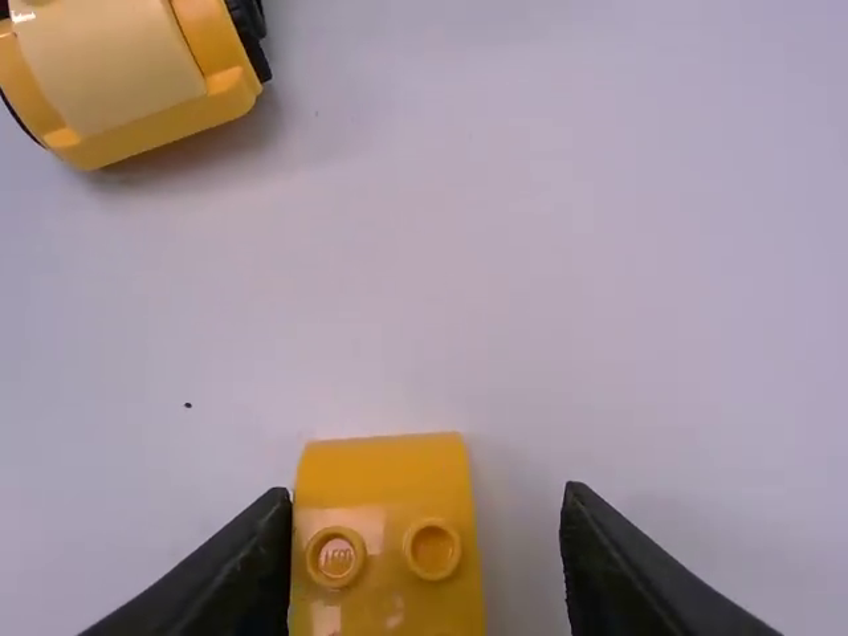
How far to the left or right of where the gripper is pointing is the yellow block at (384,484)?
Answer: 0.8 centimeters to the left
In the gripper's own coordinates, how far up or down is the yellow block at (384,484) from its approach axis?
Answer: 0.9 centimeters up
